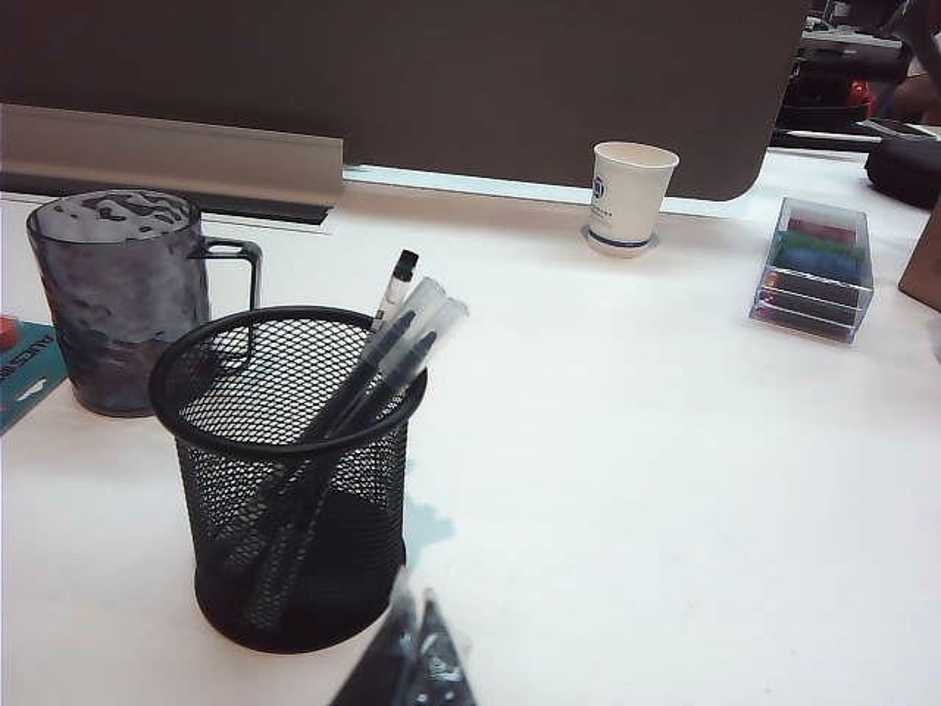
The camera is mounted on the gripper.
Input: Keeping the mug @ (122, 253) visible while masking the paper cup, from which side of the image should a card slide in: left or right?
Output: Right.
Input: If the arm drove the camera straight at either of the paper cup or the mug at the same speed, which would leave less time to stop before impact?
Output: The mug.
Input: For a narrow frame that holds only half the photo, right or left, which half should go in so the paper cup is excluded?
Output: Left.
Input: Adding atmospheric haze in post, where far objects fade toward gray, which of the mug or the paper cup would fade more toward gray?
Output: The paper cup.
